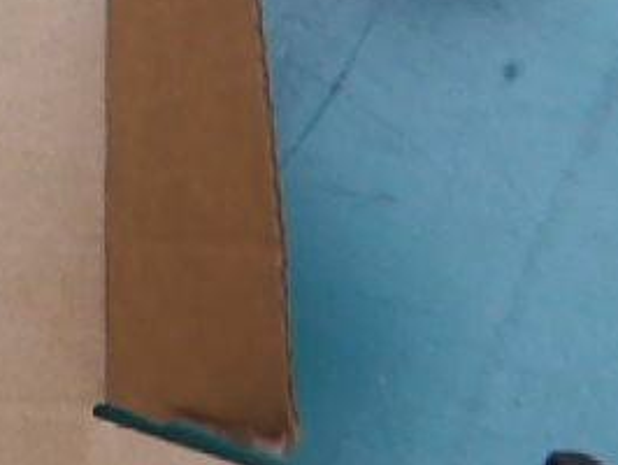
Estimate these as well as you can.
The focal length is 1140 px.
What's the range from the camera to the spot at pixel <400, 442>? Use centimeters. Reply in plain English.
About 25.1 cm.
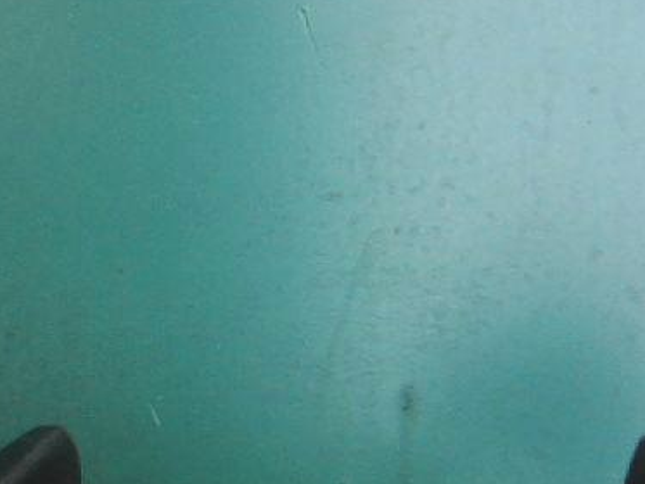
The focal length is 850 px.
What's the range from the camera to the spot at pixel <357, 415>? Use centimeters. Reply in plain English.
About 29.6 cm.
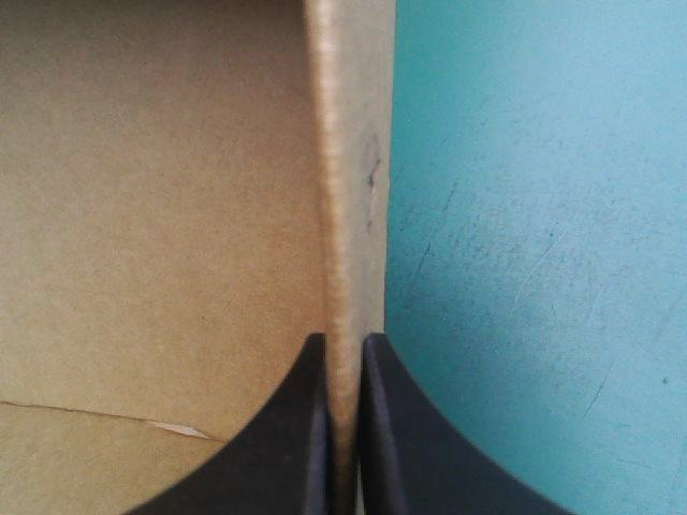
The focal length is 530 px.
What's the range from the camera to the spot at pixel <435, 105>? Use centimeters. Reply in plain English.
About 44.0 cm.
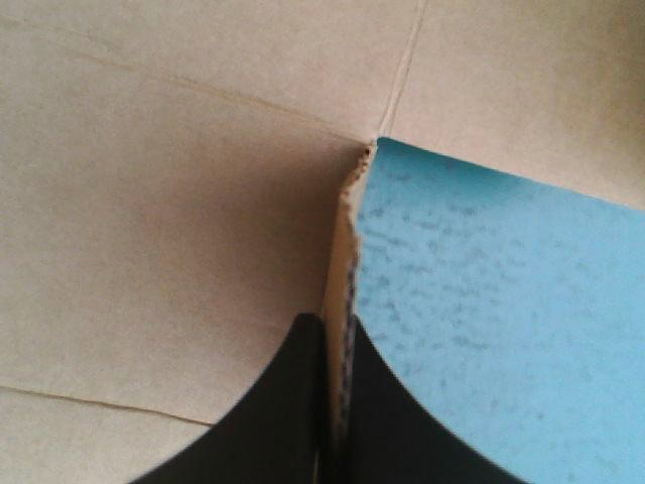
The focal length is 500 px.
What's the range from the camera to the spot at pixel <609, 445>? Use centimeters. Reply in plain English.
About 22.0 cm.
